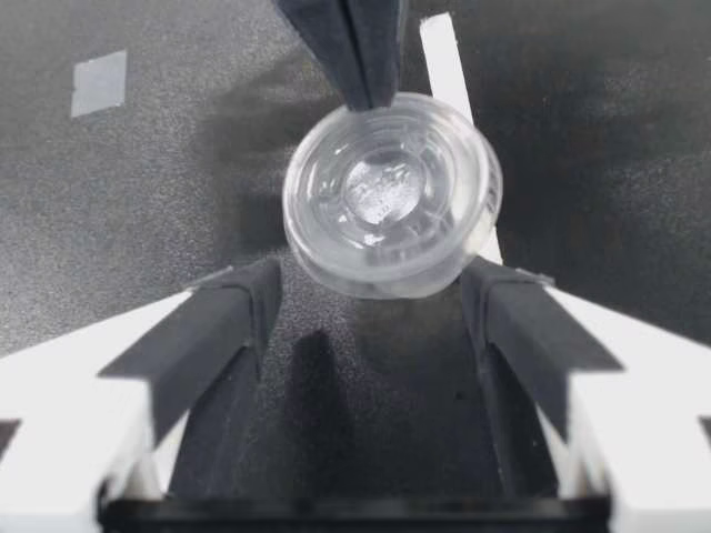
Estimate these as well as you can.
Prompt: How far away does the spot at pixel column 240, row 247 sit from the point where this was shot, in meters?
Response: From the viewpoint of this photo, the spot at pixel column 240, row 247 is 0.181 meters away.

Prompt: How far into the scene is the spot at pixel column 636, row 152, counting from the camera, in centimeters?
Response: Relative to the camera, the spot at pixel column 636, row 152 sits at a depth of 16.4 centimeters.

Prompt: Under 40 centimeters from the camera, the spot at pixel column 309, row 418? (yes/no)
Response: yes

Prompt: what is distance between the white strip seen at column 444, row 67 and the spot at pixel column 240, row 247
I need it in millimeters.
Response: A string stretched from the white strip seen at column 444, row 67 to the spot at pixel column 240, row 247 would measure 71 millimeters.

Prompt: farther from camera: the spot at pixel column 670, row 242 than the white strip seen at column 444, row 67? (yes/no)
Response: no

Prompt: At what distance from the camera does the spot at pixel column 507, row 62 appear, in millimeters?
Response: The range from the camera to the spot at pixel column 507, row 62 is 182 millimeters.

